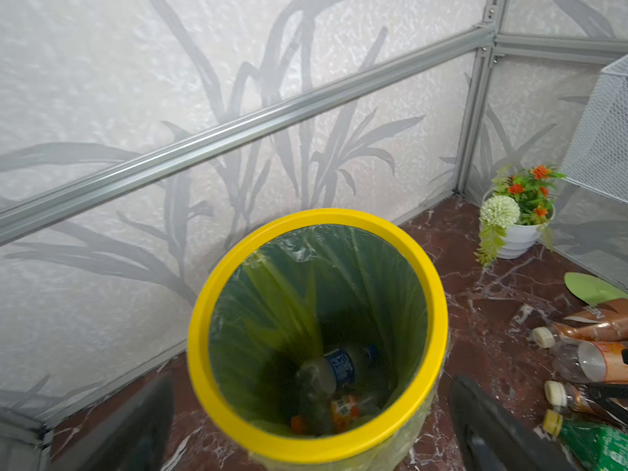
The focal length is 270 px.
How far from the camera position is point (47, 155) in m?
0.366

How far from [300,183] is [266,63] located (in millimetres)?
224

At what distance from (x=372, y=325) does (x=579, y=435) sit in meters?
0.315

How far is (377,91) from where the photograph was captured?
22.63 inches

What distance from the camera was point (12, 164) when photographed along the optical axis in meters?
0.353

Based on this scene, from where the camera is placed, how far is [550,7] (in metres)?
0.515

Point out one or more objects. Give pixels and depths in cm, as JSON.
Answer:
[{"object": "orange-labelled bottle", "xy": [344, 407], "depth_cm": 45.6}, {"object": "blue-labelled bottle", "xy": [340, 368], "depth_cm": 47.3}]

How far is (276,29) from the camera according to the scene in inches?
16.75

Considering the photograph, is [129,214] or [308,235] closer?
[308,235]

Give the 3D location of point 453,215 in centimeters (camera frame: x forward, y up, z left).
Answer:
(76.8, 5.3, -38.9)

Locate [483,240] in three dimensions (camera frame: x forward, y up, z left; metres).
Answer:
(0.566, -0.008, -0.346)

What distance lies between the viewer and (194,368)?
0.267 metres

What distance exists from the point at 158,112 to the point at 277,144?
0.203 m

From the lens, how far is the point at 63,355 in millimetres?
526

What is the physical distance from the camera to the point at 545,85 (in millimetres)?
574

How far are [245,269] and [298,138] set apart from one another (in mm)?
282

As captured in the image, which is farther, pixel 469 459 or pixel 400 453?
pixel 400 453

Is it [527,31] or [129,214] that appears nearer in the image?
[129,214]
